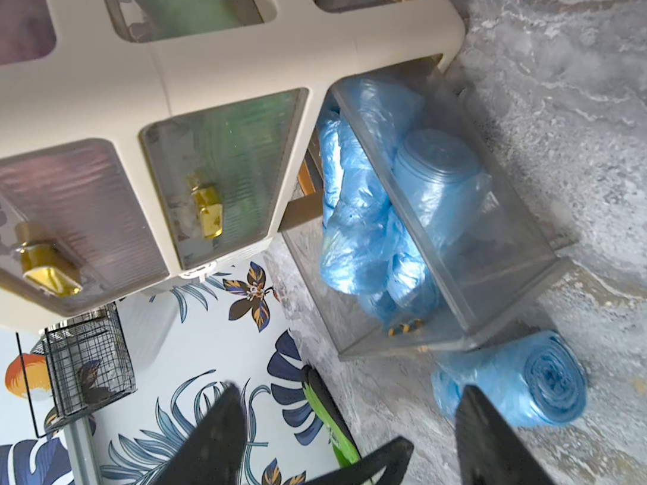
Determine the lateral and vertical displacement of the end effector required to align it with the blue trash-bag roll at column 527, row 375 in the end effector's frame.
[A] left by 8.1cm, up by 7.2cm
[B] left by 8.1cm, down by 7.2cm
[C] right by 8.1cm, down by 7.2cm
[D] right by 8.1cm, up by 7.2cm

C

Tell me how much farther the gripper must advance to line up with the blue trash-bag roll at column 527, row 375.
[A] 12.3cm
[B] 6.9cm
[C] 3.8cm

B

